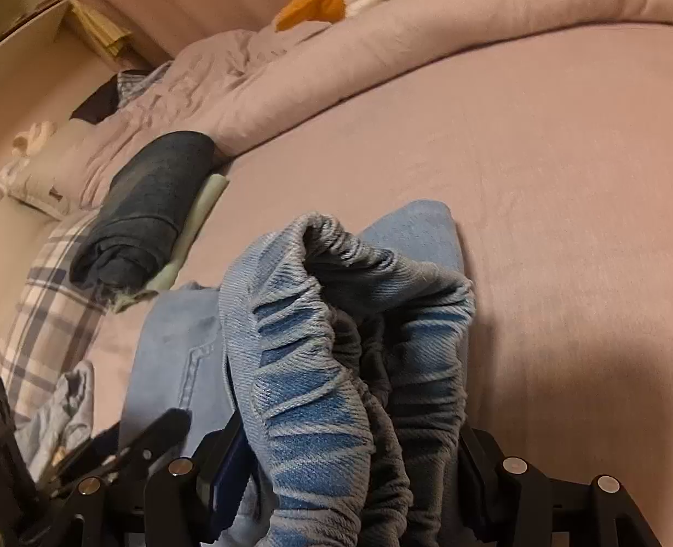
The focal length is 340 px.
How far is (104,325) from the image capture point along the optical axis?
19.70 inches

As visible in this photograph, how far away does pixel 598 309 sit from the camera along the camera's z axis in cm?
9.6

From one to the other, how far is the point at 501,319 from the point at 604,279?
0.151ft

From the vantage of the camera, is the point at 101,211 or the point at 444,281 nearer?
the point at 444,281

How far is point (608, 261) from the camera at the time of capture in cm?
10.2

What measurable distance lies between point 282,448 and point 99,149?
35.35 inches

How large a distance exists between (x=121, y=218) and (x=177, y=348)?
0.240 metres

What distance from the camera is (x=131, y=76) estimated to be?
98.0 cm

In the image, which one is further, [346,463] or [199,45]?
[199,45]

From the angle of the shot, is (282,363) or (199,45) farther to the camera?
(199,45)

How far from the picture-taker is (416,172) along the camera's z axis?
0.205 metres

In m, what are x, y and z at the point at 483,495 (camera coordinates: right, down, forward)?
(0.035, 0.052, 0.062)

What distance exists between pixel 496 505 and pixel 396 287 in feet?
0.220

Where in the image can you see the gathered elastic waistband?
(344, 377)

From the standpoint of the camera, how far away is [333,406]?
72 mm

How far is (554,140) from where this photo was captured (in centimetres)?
15.2

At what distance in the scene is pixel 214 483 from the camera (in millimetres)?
66

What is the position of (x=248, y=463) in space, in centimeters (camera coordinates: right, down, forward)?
(-2.6, 5.4, 8.5)
